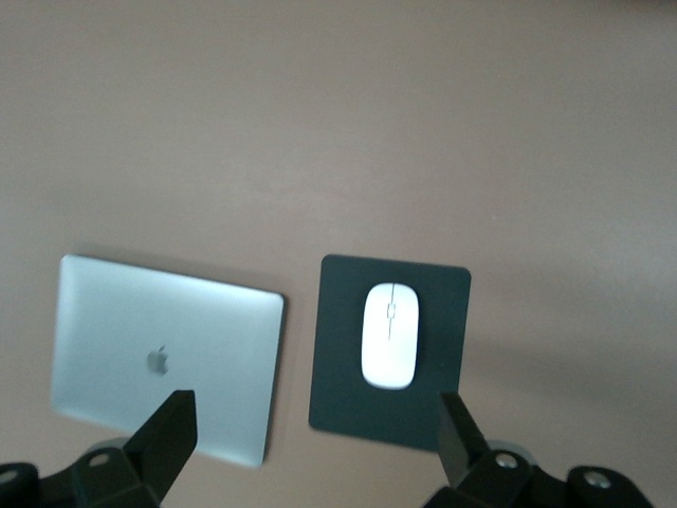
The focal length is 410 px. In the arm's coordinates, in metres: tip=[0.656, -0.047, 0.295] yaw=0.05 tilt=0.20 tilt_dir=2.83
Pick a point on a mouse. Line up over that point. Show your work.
Mouse: at (391, 306)
Spot straight below the gripper: (381, 311)
Error right in the picture ~ 0.011 m
Error up in the picture ~ 0.005 m
Picture right, in the arm's axes = (cos(yaw), sin(yaw)) = (cos(0.05), sin(0.05)) = (0.999, 0.050)
Picture up, in the arm's axes = (-sin(yaw), cos(yaw)) = (-0.050, 0.999)
Move = error right * picture right + error up * picture up = 0.011 * (0.999, 0.050) + 0.005 * (-0.050, 0.999) = (0.011, 0.006) m
Target = tip + move = (0.656, -0.047) + (0.011, 0.006) = (0.667, -0.041) m
Distance to move = sqrt(0.011**2 + 0.006**2) = 0.013 m
Already lined up (within 0.02 m)? 0.013 < 0.02, so yes
